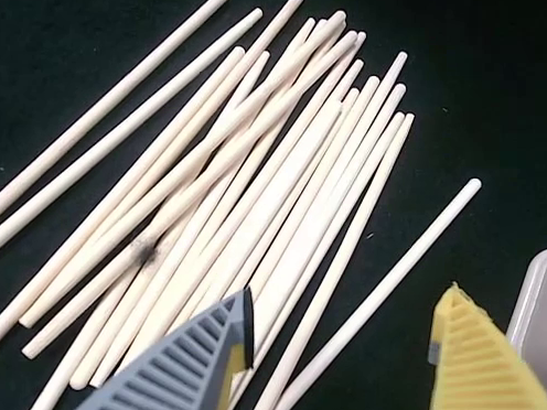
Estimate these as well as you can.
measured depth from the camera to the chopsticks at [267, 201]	8.0 inches
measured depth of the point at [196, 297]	7.3 inches
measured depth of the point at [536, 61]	10.5 inches
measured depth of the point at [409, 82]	9.6 inches
